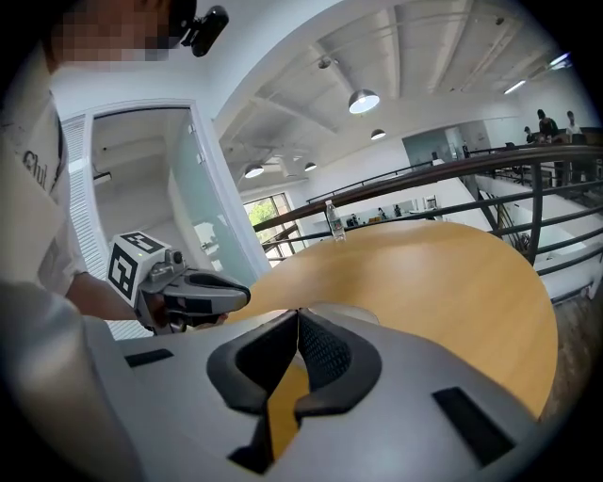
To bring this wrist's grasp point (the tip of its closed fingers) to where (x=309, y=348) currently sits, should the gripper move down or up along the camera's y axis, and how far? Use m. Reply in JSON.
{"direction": "down", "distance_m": 0.026}

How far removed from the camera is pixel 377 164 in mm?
5305

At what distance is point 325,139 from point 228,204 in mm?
6168

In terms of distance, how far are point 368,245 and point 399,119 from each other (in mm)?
6603

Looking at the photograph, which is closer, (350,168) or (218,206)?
(218,206)

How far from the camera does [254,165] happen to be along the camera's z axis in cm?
326.2

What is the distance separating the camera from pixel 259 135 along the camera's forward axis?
11.736 feet

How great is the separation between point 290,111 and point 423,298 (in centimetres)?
441.5

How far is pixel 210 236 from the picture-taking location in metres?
1.379

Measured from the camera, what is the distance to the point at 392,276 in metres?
0.357

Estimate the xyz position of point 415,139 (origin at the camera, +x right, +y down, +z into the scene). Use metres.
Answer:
(4.584, -3.856, 4.120)

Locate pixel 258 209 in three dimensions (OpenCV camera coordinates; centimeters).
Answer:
(-163.2, -103.1, 536.5)

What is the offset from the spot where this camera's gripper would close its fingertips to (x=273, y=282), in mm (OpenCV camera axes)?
(-114, 159, 509)

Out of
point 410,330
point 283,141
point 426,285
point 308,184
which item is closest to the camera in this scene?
point 410,330

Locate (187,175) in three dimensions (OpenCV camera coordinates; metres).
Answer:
(-1.177, -0.626, 1.179)

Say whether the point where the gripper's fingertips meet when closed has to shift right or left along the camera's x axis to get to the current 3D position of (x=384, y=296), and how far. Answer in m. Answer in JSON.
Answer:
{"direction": "right", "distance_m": 0.217}

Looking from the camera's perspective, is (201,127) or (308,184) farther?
(308,184)

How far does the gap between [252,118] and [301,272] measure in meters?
3.906

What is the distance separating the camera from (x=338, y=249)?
26.47 inches

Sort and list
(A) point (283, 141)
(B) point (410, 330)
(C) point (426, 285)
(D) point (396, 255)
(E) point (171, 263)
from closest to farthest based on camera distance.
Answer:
(E) point (171, 263) → (B) point (410, 330) → (C) point (426, 285) → (D) point (396, 255) → (A) point (283, 141)

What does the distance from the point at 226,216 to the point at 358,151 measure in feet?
20.974

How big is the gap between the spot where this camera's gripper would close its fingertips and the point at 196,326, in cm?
15.6

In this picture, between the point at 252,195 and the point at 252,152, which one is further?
the point at 252,195

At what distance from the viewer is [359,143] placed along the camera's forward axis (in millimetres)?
5087

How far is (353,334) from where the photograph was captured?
0.062m

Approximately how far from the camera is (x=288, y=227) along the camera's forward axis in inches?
244.64

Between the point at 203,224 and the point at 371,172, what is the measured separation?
255.12 inches
